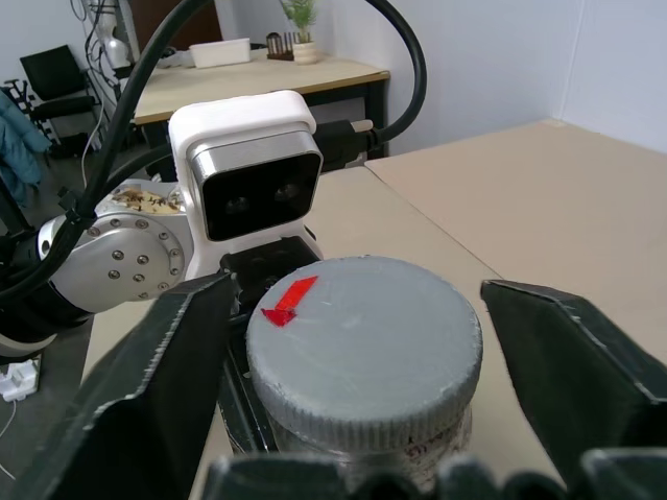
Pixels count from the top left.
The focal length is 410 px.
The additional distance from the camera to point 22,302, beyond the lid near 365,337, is 135 mm.
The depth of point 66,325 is 240 mm.
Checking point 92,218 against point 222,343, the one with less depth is point 222,343.
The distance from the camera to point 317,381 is 78 mm.
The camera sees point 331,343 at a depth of 83 mm.
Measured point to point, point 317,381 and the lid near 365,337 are 13 mm apart.
